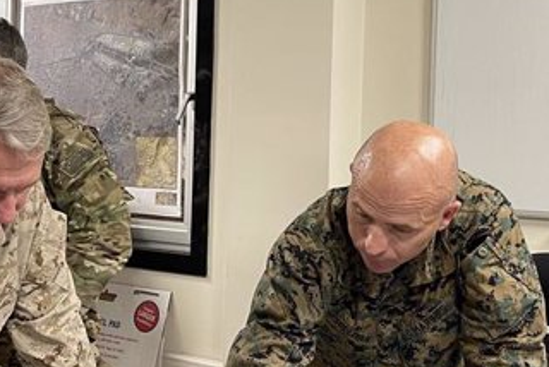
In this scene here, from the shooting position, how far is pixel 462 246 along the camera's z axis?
1518 millimetres

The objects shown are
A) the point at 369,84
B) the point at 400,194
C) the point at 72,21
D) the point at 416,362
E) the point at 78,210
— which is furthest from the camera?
the point at 72,21

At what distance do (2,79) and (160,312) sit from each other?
2101 mm

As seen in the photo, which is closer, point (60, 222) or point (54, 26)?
point (60, 222)

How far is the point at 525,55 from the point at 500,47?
0.25ft

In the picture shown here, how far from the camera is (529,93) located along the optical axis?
8.34 feet

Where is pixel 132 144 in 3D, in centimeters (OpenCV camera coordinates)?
(-51, -14, 326)

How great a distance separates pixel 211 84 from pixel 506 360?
1.77 m

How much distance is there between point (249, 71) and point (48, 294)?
152cm

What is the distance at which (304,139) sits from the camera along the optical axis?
2.71 metres

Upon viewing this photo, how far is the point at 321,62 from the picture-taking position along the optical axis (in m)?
2.68

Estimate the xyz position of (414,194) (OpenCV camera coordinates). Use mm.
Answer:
(199, 16, 1332)

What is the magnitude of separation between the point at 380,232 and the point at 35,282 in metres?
0.54

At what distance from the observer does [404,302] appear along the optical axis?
1569 millimetres

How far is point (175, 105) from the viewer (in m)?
3.15

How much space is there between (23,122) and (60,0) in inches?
95.9

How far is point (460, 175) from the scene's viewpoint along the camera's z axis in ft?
5.17

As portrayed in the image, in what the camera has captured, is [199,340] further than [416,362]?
Yes

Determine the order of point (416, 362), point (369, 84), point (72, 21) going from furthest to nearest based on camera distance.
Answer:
1. point (72, 21)
2. point (369, 84)
3. point (416, 362)

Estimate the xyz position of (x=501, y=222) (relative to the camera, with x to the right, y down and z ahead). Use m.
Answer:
(0.37, 0.06, 1.52)

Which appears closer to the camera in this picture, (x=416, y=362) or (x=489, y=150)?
(x=416, y=362)

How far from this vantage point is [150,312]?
3156 millimetres

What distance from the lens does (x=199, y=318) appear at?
10.2 ft
